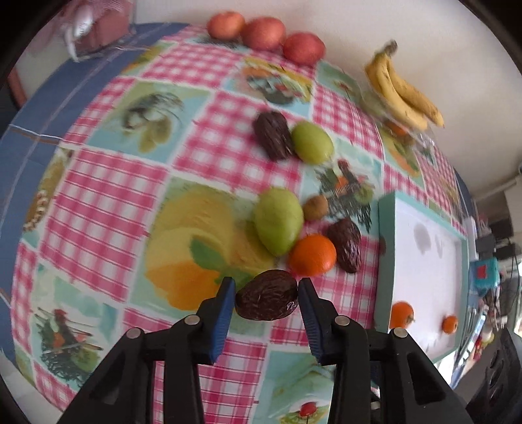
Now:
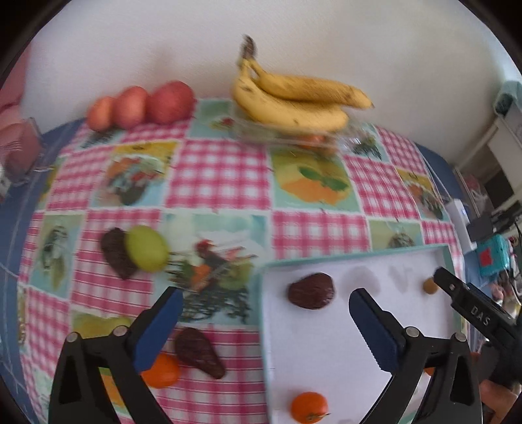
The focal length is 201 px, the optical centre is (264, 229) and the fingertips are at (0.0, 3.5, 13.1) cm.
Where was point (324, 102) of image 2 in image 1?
[418, 109]
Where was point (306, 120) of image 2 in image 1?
[410, 115]
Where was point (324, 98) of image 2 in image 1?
[419, 106]
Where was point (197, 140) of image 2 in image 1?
[326, 88]
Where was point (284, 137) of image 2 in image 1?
[392, 118]
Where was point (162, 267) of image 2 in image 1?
[314, 165]
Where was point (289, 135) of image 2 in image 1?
[398, 119]
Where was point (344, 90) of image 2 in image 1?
[433, 108]
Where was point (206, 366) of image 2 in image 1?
[351, 257]
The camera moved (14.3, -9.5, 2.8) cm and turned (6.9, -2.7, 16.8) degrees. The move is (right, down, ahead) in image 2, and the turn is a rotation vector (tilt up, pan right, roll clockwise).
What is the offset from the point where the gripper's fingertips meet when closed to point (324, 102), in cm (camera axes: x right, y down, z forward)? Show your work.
Match in image 1: (418, 109)
Lens distortion: too large to triangulate
Depth ≈ 23.2 cm
Right of the camera ≈ 8.5 cm
Down from the camera ≈ -17.9 cm
Offset = (right, down, depth) - fingertips = (8.5, -17.9, 23.2) - (0.0, 3.5, 13.1) = (8.5, -21.4, 10.1) cm
Is that point where the fingertips would close? no
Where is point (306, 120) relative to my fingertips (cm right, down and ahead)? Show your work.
Match in image 1: (410, 115)
Lens distortion: too large to triangulate
Depth ≈ 21.4 cm
Right of the camera ≈ 5.1 cm
Down from the camera ≈ -13.2 cm
Offset = (right, down, depth) - fingertips = (5.1, -13.2, 21.4) - (0.0, 3.5, 13.1) = (5.1, -16.7, 8.3) cm
Is that point where the fingertips would close? no
